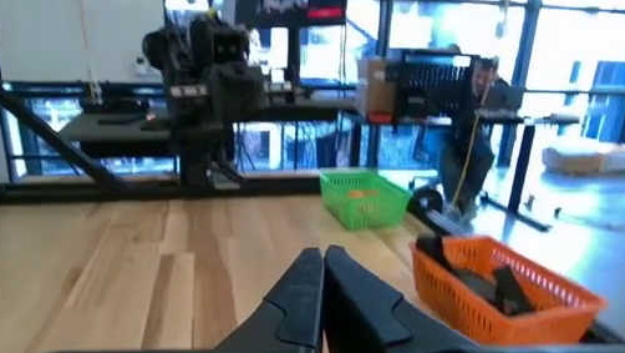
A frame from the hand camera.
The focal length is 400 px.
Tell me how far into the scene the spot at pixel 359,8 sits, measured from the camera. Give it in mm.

3497 mm

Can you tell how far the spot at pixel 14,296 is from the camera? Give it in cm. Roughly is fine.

40 cm

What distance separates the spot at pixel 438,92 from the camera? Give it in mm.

2556 mm

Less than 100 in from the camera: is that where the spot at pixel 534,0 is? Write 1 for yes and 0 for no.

0

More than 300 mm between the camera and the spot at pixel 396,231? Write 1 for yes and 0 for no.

1

